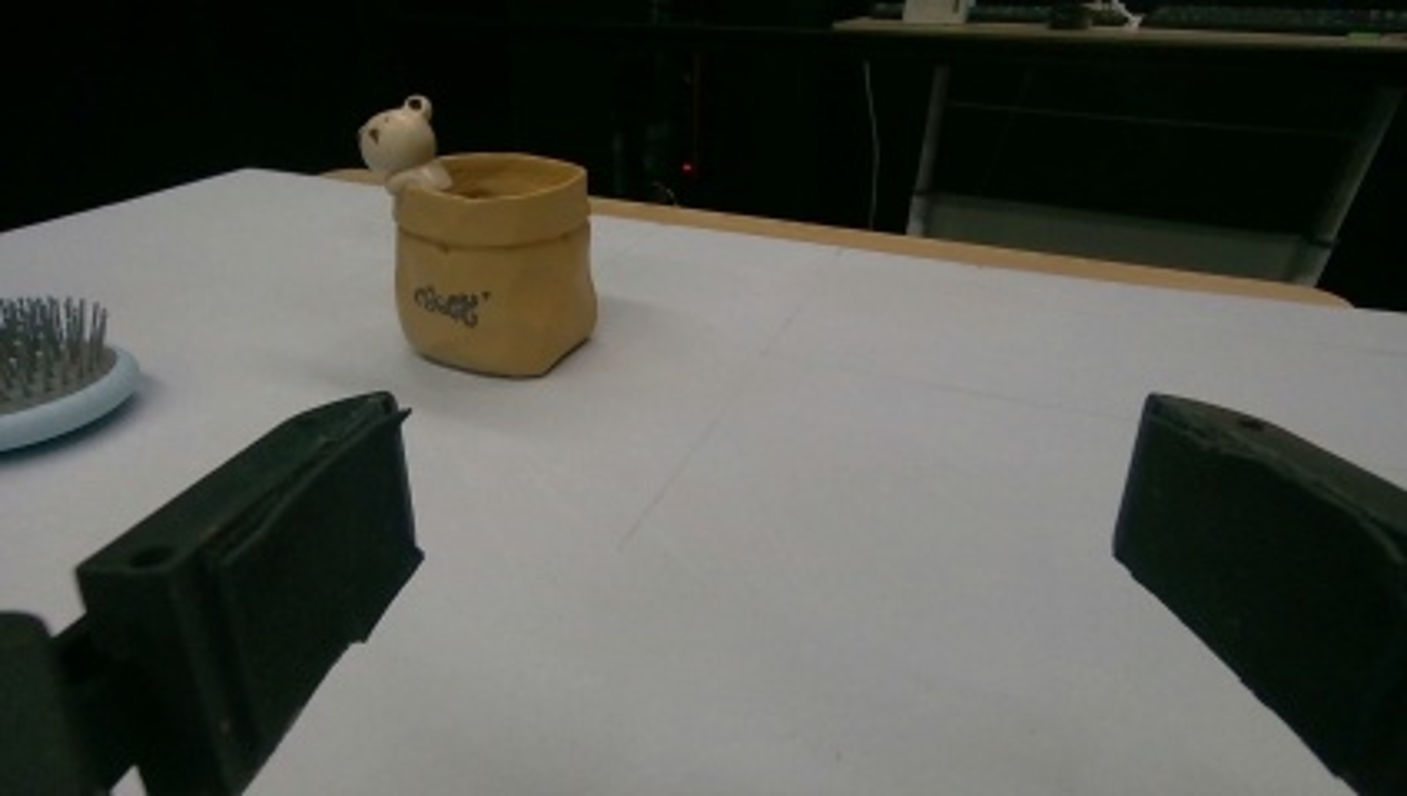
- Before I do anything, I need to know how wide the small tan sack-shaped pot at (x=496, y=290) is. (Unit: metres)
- approx. 0.076 m
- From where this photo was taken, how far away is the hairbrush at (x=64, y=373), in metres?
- approx. 0.267 m
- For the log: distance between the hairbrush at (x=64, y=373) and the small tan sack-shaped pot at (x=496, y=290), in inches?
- approx. 6.4 in
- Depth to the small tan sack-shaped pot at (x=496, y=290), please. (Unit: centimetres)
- approx. 28.0 cm
